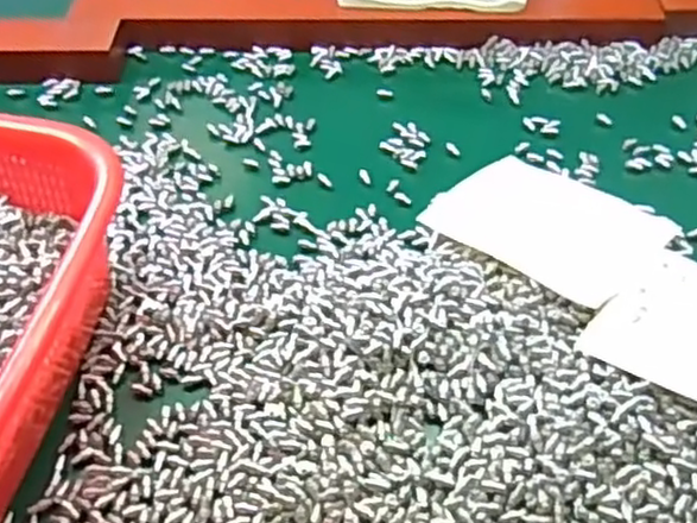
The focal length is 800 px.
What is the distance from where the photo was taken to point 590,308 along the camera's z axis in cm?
37.9

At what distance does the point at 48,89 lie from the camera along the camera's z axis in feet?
1.742

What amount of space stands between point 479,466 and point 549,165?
0.699 ft

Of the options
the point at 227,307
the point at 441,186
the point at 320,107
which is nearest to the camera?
the point at 227,307

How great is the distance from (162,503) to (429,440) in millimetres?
114

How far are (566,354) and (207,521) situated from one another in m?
0.175

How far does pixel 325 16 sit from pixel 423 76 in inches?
3.36

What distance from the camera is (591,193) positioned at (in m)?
0.449

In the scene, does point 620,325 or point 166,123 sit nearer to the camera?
point 620,325

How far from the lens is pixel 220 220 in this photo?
0.441 m

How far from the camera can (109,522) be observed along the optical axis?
1.033 ft

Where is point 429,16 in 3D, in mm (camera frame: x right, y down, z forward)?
(56, -167, 556)

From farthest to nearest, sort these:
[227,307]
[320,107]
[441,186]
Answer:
[320,107], [441,186], [227,307]

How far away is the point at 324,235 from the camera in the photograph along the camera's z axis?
0.431m

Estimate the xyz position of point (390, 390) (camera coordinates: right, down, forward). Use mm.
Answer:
(19, 58, 352)

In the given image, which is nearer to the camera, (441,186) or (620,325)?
(620,325)

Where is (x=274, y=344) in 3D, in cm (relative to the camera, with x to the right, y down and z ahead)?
(-3.5, 3.9, 37.5)

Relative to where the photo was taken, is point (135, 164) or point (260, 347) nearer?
point (260, 347)

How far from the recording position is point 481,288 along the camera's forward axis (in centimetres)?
39.2

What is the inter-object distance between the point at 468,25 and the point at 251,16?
15.2 cm

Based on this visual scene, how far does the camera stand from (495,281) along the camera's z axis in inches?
15.62

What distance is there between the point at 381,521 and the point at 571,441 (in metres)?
0.088

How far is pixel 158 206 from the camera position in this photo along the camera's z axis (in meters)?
0.451
